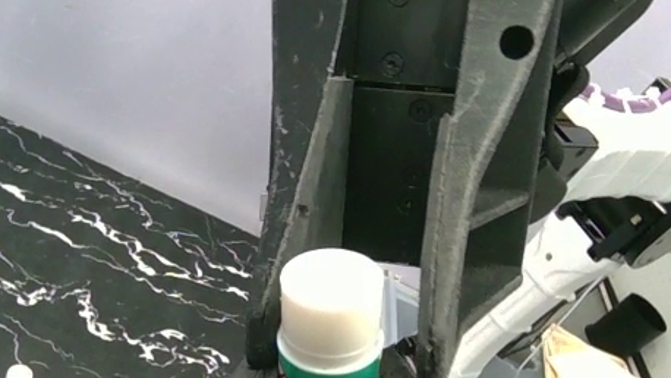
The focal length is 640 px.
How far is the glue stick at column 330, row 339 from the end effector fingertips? Around 4.8 cm.
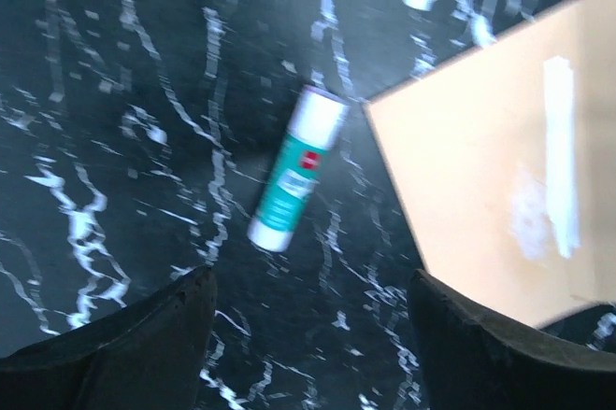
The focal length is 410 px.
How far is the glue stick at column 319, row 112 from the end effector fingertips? Around 7.3 cm.
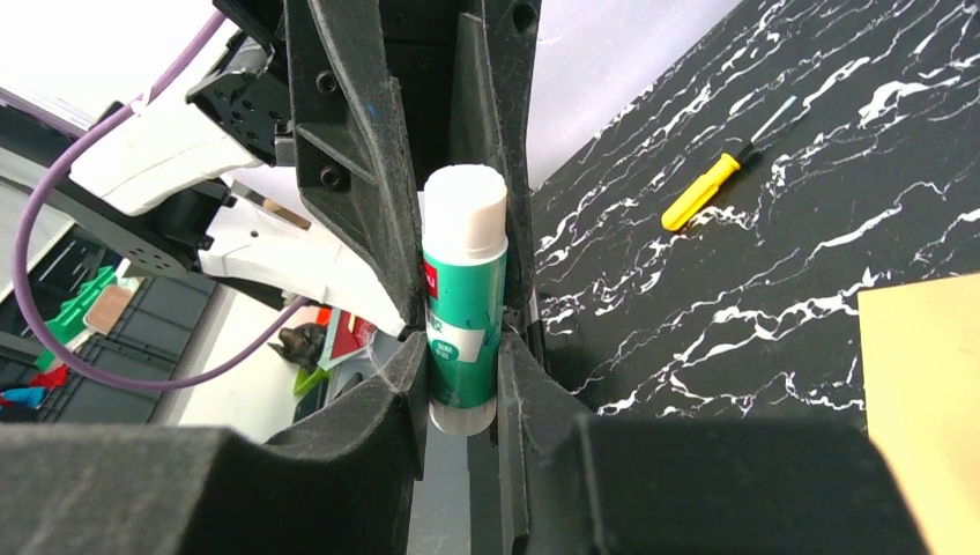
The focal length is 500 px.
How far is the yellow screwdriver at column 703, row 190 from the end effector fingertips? Around 37.4 cm.
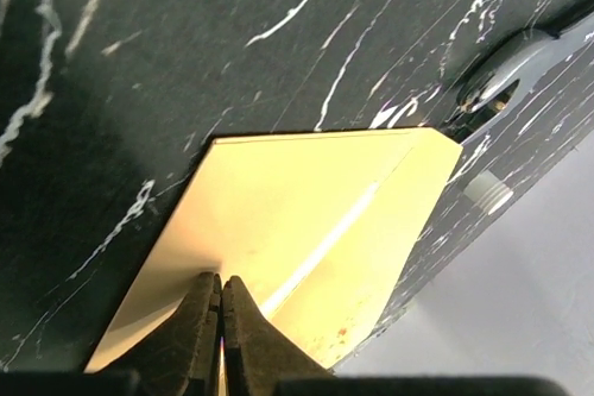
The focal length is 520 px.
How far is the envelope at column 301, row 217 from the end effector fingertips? Around 3.1 cm.
